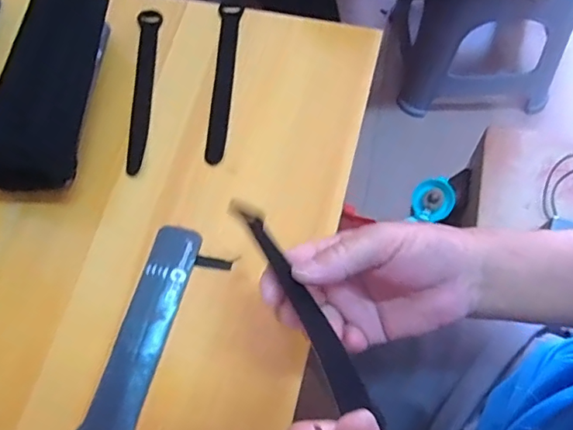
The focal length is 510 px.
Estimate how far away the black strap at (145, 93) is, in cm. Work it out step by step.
Endpoints: (150, 10), (137, 175)
Physical span ≈ 16.7 cm
Apparent span = √((150 − 137)² + (175 − 10)²) = 166 px
Distance from the camera = focal length × physical span ÷ apparent span = 510 × 16.7 ÷ 166 = 51.3 cm
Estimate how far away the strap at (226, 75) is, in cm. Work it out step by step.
Endpoints: (231, 5), (215, 165)
Physical span ≈ 16.4 cm
Apparent span = √((231 − 215)² + (165 − 5)²) = 161 px
Distance from the camera = focal length × physical span ÷ apparent span = 510 × 16.4 ÷ 161 = 52.0 cm
